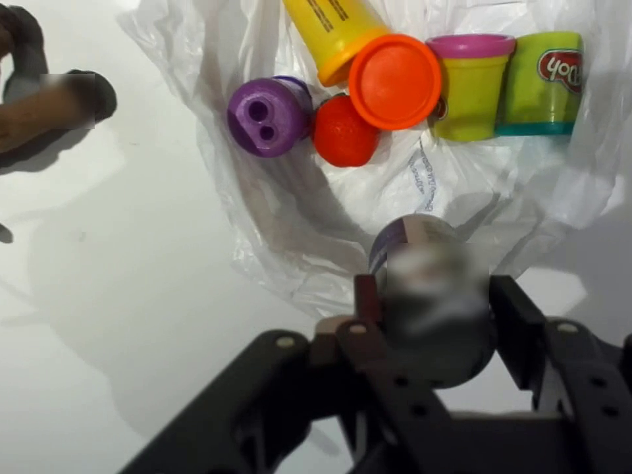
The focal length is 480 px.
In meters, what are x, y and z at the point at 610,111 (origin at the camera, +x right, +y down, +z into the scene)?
(0.152, -0.065, 0.240)

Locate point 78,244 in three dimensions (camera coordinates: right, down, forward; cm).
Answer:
(-19.6, 0.6, 41.3)

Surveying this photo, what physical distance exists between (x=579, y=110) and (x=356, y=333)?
216mm

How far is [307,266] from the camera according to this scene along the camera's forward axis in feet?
0.902

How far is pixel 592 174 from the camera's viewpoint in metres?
0.255

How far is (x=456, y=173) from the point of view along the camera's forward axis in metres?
0.323

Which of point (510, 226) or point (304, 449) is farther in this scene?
point (304, 449)

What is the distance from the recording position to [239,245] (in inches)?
11.06

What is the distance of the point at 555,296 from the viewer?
34.9cm

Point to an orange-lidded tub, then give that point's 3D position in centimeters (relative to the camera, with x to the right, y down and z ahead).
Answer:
(394, 82), at (4.4, -8.6, 26.6)

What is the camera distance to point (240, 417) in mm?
93

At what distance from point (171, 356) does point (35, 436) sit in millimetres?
199

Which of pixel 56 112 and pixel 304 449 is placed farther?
pixel 304 449

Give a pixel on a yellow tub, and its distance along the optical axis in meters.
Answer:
[331, 29], 0.270 meters

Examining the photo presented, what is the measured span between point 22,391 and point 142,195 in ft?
0.852

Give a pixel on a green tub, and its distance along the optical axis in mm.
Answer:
(542, 82), 260 mm

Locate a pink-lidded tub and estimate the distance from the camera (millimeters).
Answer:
(469, 91), 268 millimeters

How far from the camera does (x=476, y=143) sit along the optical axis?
12.29 inches

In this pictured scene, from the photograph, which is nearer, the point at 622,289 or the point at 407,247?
the point at 407,247

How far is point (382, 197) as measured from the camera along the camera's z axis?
342mm

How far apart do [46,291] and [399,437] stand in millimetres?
436
